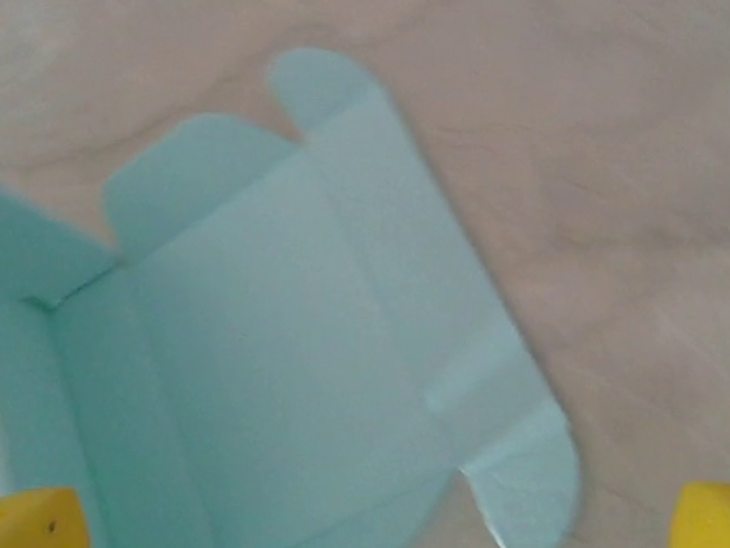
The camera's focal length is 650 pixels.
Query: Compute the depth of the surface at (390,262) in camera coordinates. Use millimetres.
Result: Approximately 242 millimetres.
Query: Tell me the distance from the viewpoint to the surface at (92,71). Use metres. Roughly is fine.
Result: The depth is 0.32 metres.
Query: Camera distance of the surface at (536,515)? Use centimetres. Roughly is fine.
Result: I'd say 21 centimetres.
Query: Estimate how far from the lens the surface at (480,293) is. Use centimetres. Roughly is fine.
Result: Approximately 23 centimetres.
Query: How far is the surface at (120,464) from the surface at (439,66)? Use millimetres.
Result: My estimate is 207 millimetres.
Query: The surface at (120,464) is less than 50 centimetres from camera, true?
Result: Yes
